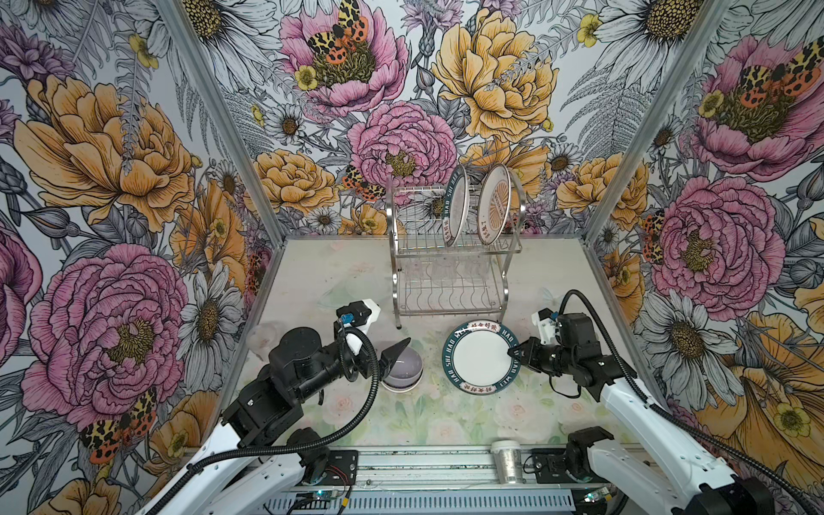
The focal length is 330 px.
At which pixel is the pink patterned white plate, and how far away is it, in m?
(492, 215), 0.858 m
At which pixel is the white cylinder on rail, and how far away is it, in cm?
(508, 461), 72.2 cm
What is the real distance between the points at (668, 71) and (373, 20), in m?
0.766
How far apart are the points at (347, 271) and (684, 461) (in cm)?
96.2
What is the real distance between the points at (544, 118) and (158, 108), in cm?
96.6
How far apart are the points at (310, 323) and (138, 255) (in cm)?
47.1
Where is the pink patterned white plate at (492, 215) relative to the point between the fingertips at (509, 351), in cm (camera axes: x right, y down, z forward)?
-3.5, -34.9, 3.3
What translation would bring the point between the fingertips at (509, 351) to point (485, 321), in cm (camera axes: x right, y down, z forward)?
-5.0, -6.7, 5.7
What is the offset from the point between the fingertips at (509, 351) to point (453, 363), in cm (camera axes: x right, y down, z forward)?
-13.8, 3.5, 1.9
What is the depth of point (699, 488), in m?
0.413
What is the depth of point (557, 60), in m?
0.837
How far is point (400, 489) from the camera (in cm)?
72.8
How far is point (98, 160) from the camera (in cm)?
57.5
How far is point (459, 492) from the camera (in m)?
0.726
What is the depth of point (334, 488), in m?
0.725
